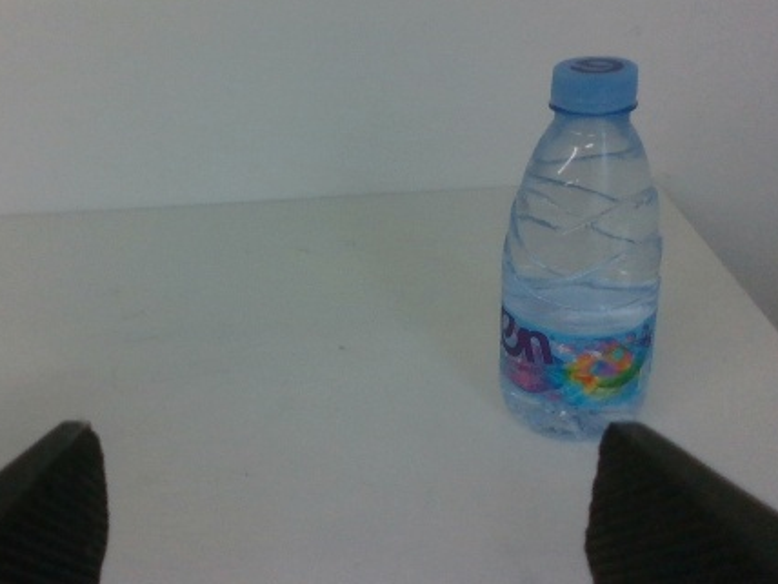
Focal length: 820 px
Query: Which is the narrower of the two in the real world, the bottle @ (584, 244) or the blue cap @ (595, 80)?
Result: The blue cap
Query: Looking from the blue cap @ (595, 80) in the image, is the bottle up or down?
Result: Down
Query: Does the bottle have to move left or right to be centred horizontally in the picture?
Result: Left
